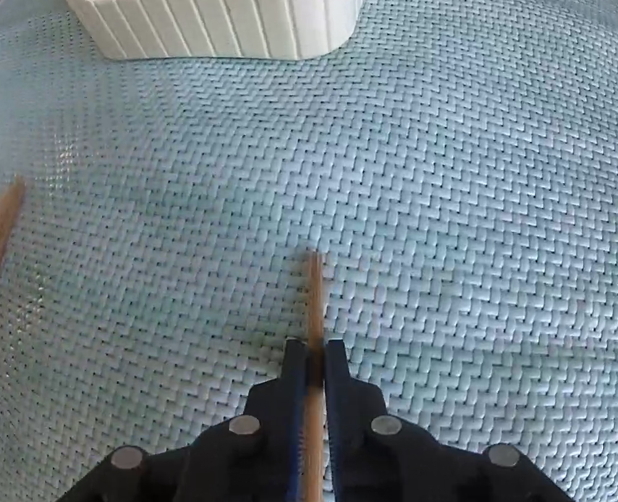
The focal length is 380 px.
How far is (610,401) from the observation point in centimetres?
10.8

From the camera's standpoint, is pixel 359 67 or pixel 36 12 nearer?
pixel 359 67

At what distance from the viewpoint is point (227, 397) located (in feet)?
0.418

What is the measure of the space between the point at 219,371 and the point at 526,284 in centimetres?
12.0

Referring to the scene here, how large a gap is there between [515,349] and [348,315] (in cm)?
6.4

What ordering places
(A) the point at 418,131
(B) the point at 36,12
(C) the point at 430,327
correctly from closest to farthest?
(C) the point at 430,327
(A) the point at 418,131
(B) the point at 36,12

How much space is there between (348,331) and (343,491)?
69mm

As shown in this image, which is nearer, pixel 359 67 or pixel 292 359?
pixel 292 359

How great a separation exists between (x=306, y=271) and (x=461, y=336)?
62mm

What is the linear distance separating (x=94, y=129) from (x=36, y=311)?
0.099 metres

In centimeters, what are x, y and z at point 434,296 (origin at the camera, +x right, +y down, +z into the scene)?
(4.5, 1.6, 13.1)

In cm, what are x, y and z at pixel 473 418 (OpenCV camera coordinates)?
(5.8, 5.9, 11.5)

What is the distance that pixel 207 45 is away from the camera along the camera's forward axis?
0.167 m

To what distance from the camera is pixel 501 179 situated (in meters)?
0.142

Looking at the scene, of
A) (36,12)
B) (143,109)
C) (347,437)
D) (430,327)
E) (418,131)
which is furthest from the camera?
(36,12)

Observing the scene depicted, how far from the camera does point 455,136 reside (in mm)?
149

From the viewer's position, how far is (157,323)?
13.9 centimetres

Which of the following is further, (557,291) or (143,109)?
(143,109)

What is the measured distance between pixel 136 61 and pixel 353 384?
0.682ft

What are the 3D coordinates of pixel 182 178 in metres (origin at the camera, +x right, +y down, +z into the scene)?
(-0.055, -0.031, 0.156)

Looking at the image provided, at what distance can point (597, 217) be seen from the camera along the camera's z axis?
0.432ft

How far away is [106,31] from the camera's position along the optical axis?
162mm

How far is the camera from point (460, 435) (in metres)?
0.114
